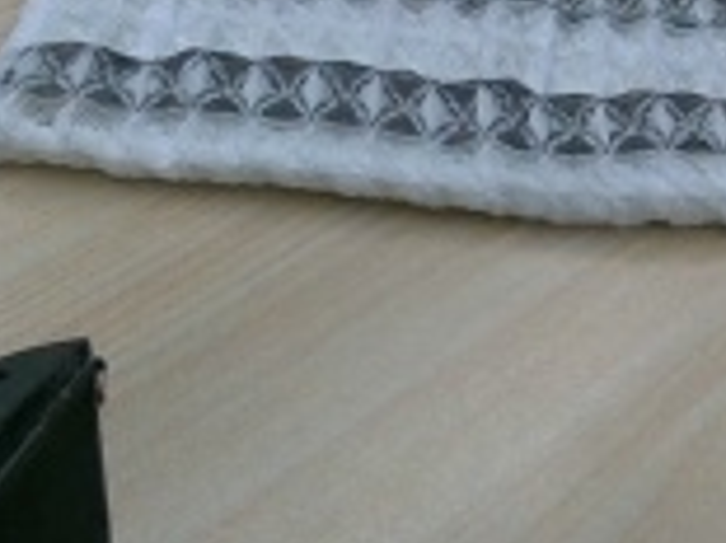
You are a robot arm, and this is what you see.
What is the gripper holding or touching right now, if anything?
Nothing that can be seen
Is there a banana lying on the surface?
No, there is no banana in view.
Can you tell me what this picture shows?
A white fabric with grey patterned bands lies on a light wood-grain surface, with a dark angular object at the lower left.
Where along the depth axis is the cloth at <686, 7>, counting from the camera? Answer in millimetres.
The camera is 198mm from the cloth at <686, 7>.
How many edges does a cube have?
Twelve edges
